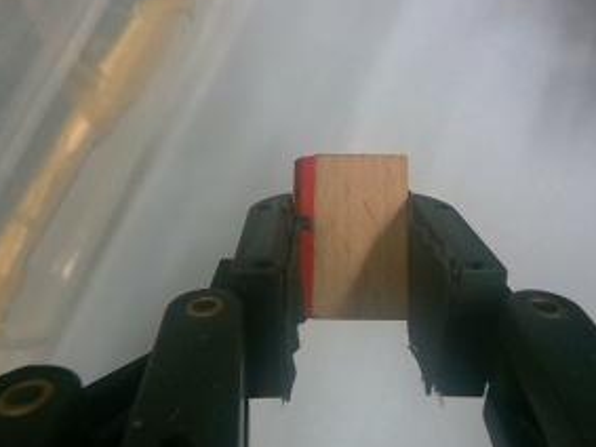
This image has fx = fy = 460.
Is the spot at pixel (207, 243) less than 400 millimetres out from the lens? yes
Quick one: depth of the spot at pixel (97, 188)? Spell it out. two hundred fifty-nine millimetres
Can you see the wooden block? yes
